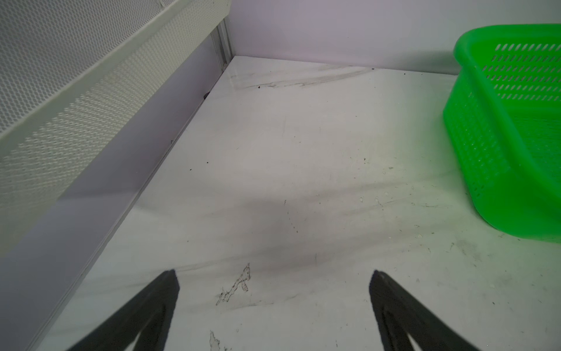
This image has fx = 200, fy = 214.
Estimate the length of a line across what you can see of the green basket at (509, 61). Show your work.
True size: about 24.0 cm
Edge pixels: (502, 25), (502, 230)
Size in the image = 230 - 25 = 205 px
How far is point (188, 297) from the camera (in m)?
0.21
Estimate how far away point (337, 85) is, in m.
0.37
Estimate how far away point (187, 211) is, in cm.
26.4
